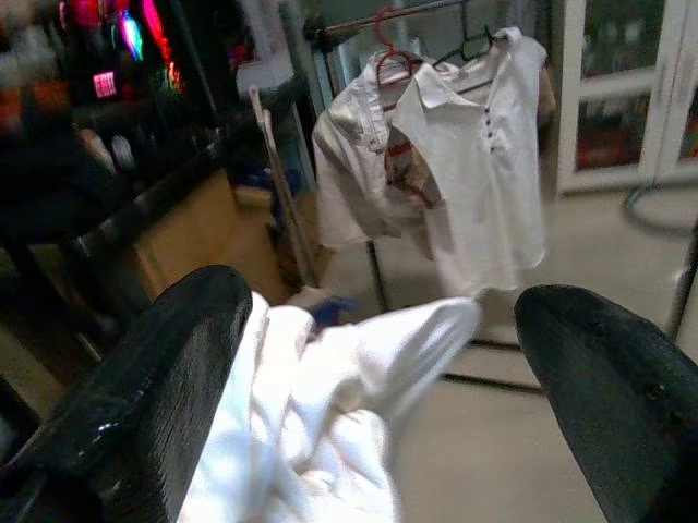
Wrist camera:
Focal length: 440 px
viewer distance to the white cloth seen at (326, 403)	22.7 cm
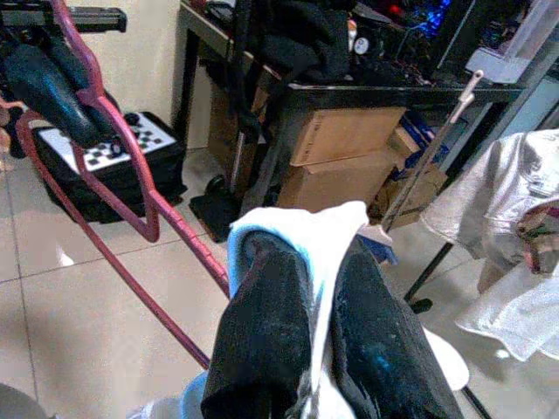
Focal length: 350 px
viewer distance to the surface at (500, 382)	107.6 cm
